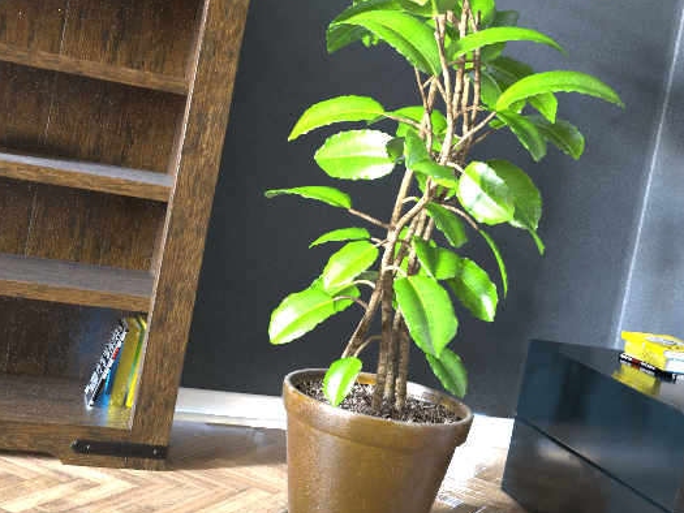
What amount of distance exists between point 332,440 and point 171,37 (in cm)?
114

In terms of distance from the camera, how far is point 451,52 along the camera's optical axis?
2.12 meters

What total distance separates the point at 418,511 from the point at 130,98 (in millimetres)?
1211

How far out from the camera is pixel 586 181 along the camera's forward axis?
3262 millimetres

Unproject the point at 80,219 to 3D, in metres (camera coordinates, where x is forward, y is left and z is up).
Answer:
(2.77, 0.62, 0.09)

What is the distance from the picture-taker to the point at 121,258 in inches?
111

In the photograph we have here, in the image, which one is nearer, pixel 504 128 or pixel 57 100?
pixel 57 100

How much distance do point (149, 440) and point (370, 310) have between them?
0.65m

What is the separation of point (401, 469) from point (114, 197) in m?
1.07

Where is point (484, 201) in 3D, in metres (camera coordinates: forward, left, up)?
(2.10, -0.26, 0.10)

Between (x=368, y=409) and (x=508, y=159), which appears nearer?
(x=368, y=409)

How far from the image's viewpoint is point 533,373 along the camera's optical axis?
9.10 ft

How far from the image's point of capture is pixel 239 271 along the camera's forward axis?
297 cm

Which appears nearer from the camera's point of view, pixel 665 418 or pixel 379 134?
pixel 665 418

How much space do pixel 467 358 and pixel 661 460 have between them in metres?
1.00

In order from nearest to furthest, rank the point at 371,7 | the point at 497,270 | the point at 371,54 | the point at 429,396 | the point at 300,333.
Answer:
the point at 300,333 → the point at 371,7 → the point at 429,396 → the point at 371,54 → the point at 497,270

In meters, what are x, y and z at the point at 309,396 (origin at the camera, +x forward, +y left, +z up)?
(2.29, 0.06, -0.27)

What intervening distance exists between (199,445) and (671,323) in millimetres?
1318

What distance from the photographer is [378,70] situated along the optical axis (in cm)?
300

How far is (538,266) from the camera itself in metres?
3.26

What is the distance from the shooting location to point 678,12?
3267 millimetres

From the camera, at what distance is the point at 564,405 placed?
2.63 meters

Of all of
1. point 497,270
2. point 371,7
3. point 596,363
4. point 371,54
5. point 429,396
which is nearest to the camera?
point 371,7
